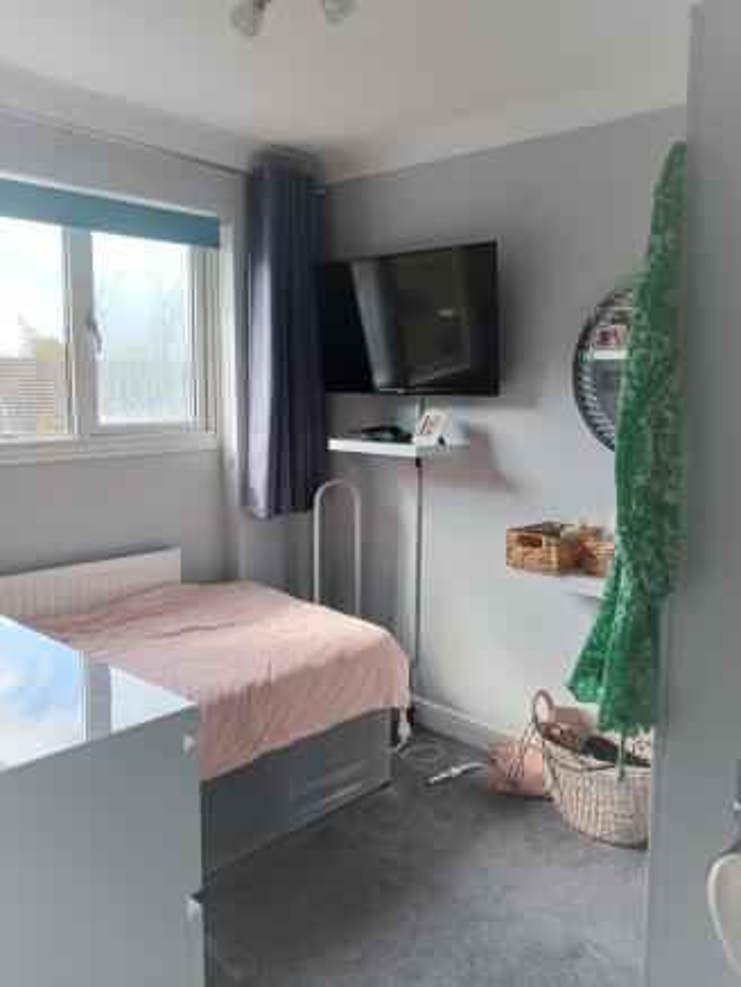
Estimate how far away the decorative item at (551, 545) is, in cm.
253.8
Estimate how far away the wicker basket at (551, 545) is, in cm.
253.8
